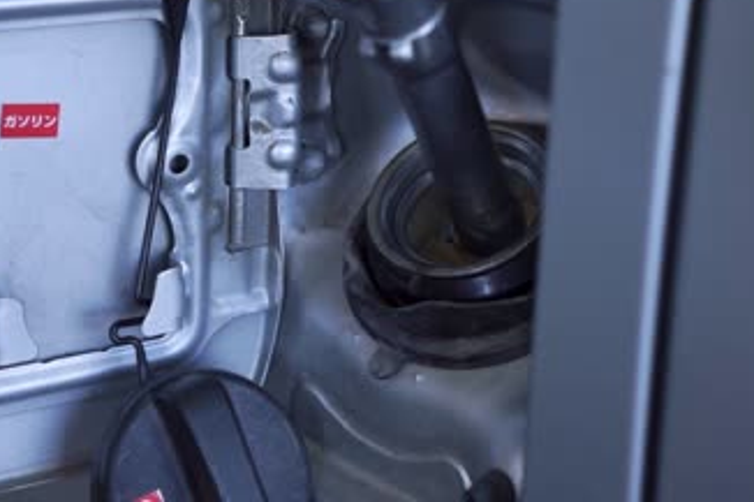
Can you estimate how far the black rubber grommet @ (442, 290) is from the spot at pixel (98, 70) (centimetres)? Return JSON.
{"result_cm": 13.4}
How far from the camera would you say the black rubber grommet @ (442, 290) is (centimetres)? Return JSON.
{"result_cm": 73.5}
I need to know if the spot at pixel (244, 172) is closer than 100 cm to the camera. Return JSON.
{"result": true}
